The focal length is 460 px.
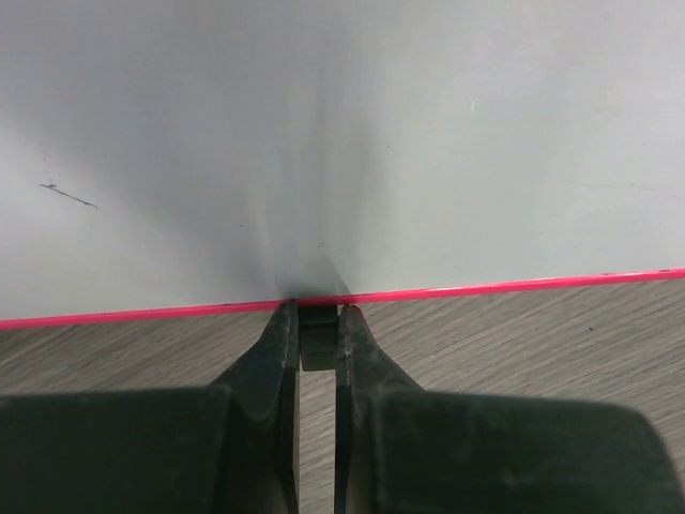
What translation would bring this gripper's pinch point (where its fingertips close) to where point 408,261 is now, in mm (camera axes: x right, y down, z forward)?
(31, -17, 12)

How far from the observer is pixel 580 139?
14.4cm

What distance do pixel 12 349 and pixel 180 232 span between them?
9.0 centimetres

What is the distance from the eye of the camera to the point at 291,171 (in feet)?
0.479

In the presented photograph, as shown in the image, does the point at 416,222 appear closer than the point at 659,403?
Yes

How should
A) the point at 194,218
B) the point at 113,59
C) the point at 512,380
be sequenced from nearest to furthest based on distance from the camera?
1. the point at 113,59
2. the point at 194,218
3. the point at 512,380

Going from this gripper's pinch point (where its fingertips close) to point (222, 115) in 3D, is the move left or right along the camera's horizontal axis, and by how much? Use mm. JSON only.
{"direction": "left", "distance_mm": 28}

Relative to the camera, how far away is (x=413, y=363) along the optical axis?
0.580 ft

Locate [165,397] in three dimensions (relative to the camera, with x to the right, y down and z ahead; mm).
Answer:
(-13, 11, 34)

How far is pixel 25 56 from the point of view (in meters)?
0.127

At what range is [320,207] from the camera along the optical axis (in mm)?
152

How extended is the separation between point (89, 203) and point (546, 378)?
0.175m

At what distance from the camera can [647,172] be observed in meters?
0.150

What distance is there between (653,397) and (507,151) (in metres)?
0.116

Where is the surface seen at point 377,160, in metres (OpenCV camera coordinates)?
(0.011, -0.030, 0.144)

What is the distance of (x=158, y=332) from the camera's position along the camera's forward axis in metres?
0.173

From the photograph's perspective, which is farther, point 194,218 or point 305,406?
point 305,406

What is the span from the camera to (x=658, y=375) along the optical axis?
0.178 meters

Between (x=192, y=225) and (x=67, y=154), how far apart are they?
4.3cm

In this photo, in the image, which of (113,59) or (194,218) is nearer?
(113,59)

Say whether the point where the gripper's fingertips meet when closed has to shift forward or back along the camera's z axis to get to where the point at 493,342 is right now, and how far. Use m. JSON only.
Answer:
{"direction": "forward", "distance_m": 0.026}

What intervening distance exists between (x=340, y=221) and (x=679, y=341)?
0.441ft

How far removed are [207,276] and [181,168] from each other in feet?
0.126

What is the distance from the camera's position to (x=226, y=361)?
0.176 m

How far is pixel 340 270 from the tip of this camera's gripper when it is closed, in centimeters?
2.1

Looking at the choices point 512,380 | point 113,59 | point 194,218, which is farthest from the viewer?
point 512,380

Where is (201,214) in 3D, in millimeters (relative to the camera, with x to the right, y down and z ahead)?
(-47, -14, 151)
